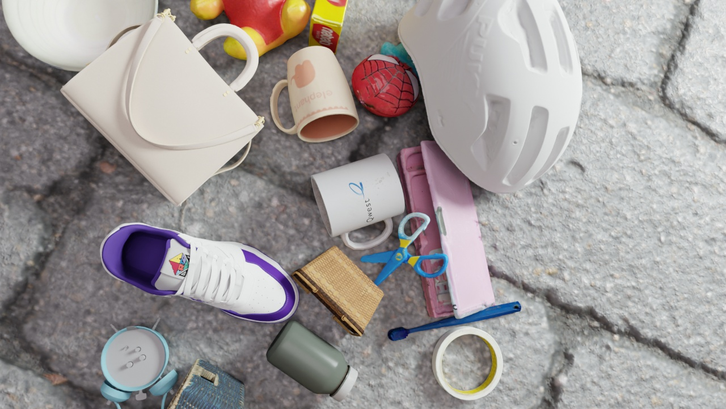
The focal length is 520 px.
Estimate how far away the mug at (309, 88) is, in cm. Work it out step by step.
Opposite edges: (314, 45), (314, 142)
True size ≈ 12.6 cm
Size in pixels = 142 - 45 = 97 px
Distance from the camera = focal length × true size / size in pixels = 520 × 12.6 / 97 = 67.5 cm
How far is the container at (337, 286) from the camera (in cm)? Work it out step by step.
Opposite edges: (297, 269), (362, 334)
True size ≈ 11.7 cm
Size in pixels = √((362 - 297)² + (334 - 269)²) = 92 px
Distance from the camera = focal length × true size / size in pixels = 520 × 11.7 / 92 = 66.1 cm
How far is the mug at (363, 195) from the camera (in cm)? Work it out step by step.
Opposite edges: (349, 163), (375, 246)
True size ≈ 11.2 cm
Size in pixels = √((375 - 349)² + (246 - 163)²) = 87 px
Distance from the camera = focal length × true size / size in pixels = 520 × 11.2 / 87 = 66.9 cm
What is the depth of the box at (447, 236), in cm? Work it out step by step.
Opposite edges: (426, 141), (464, 317)
True size ≈ 23.7 cm
Size in pixels = √((464 - 426)² + (317 - 141)²) = 180 px
Distance from the camera = focal length × true size / size in pixels = 520 × 23.7 / 180 = 68.5 cm
